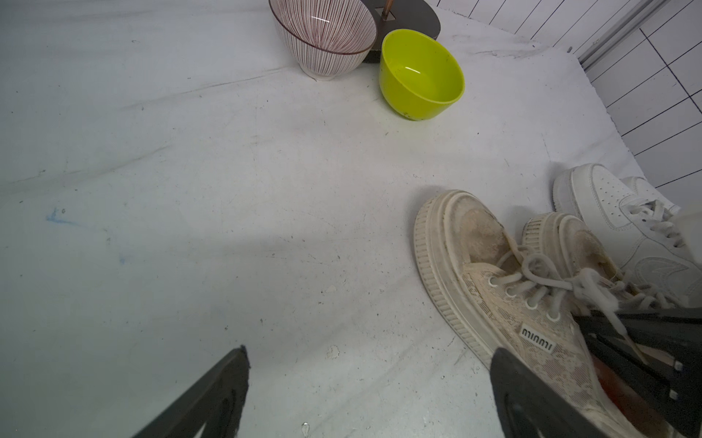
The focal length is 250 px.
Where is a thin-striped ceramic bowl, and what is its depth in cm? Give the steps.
Location: (327, 31)
Opposite edges: (283, 39), (375, 39)
Size in pixels = 375 - 283 = 92 px
Actual size ~ 10.1 cm
Distance from the camera = focal length * actual size / size in pixels = 250 * 10.1 / 92 = 27.4 cm
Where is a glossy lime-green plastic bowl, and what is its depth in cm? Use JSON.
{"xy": [422, 84], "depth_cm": 34.5}
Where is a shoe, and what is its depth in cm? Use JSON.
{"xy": [627, 219], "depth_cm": 30.2}
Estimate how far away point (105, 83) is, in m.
0.211
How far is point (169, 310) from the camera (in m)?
0.171
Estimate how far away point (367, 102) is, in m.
0.309
